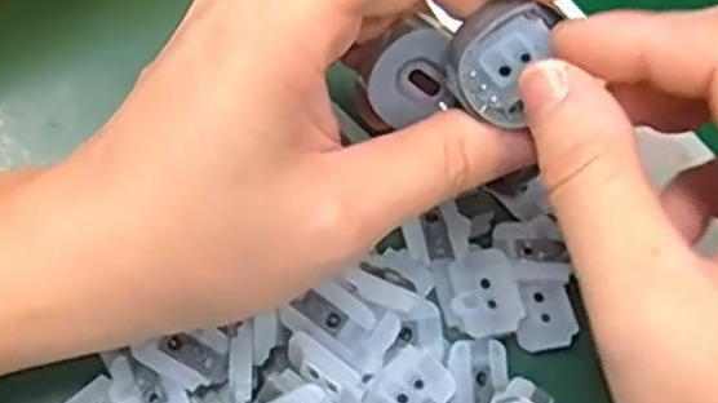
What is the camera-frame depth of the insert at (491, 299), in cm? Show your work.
Opposite edges: (485, 248), (485, 337)
Actual span parallel to the image plane ≈ 2.3 cm
Apparent span = 337 - 248 = 89 px
Focal length ≈ 900 px
Distance from the camera = focal length · actual span / apparent span = 900 · 2.3 / 89 = 23.3 cm
